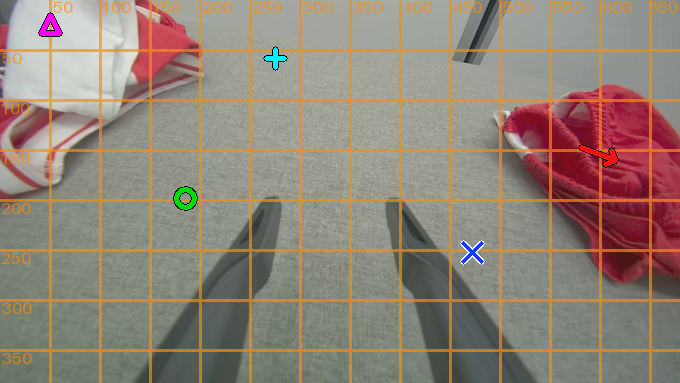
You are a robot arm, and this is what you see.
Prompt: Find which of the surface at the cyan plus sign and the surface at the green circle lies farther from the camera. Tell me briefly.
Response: That would be the surface at the cyan plus sign.

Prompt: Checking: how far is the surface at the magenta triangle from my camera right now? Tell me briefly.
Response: 17.0 cm, roughly.

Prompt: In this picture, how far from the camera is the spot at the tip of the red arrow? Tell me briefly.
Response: Maybe 16.2 cm.

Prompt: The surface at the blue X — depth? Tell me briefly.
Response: 14.8 cm from the camera.

